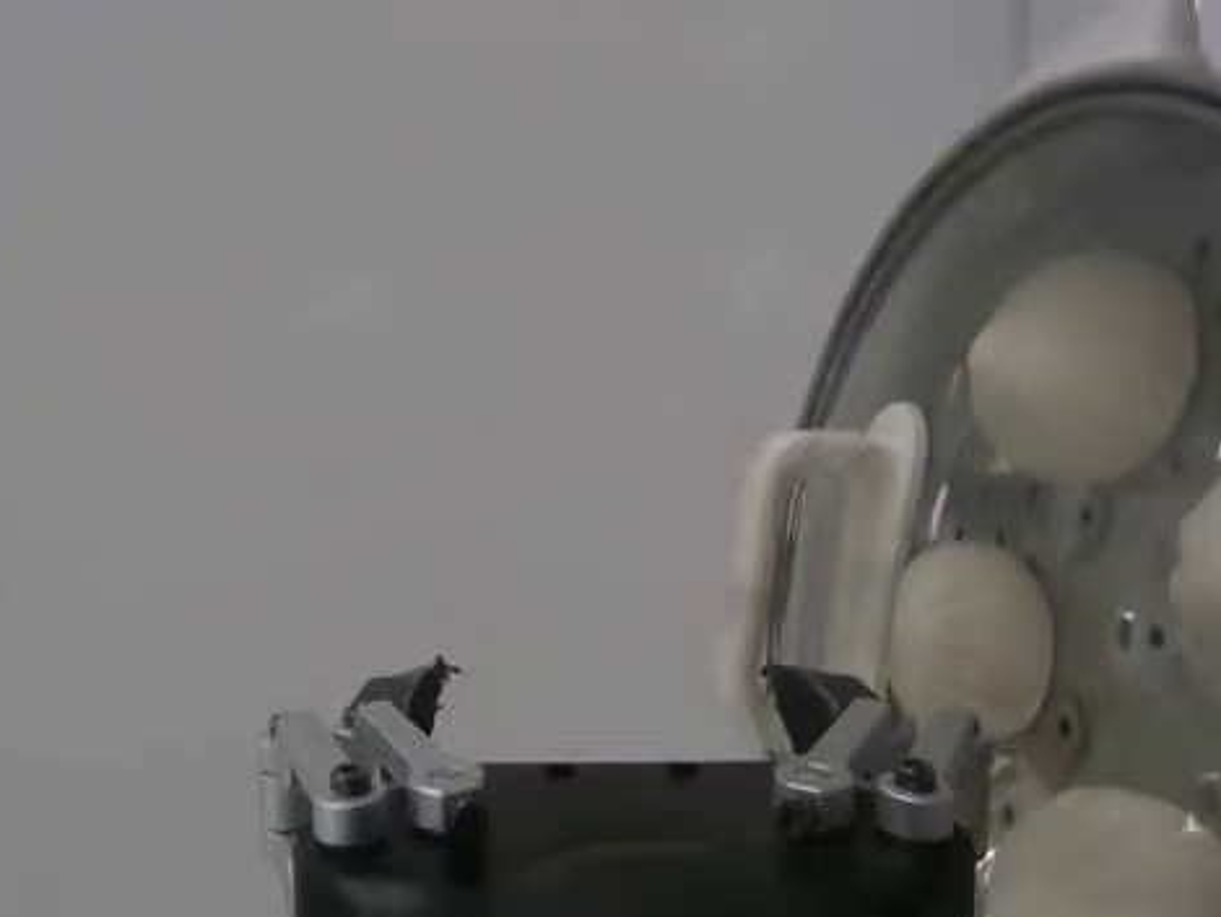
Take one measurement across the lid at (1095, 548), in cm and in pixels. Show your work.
Real size ≈ 21.4 cm
Endpoints: (1095, 76), (1095, 814)
Size in pixels = 814 − 76 = 738 px
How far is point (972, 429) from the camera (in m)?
0.342
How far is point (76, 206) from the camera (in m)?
0.564
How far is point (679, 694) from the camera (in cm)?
59.0
